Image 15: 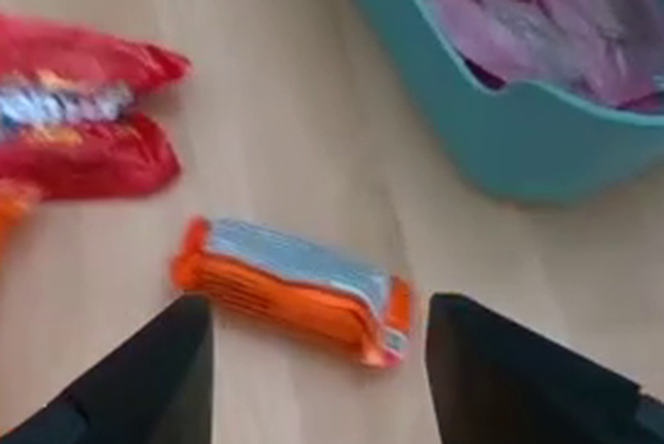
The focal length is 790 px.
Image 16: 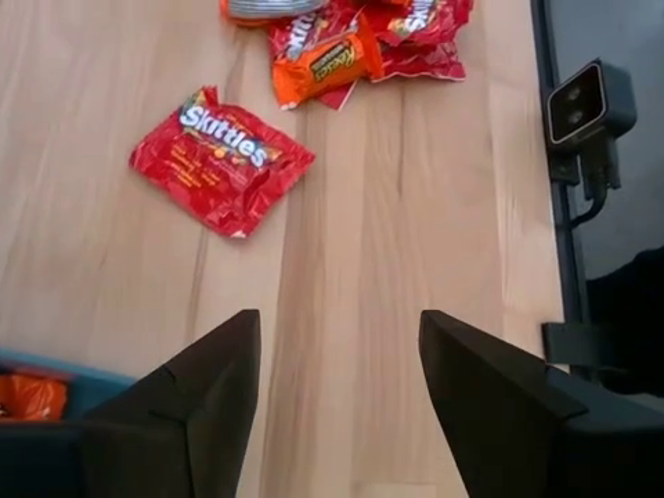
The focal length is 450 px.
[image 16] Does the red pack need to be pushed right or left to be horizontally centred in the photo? right
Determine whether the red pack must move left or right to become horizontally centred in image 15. right
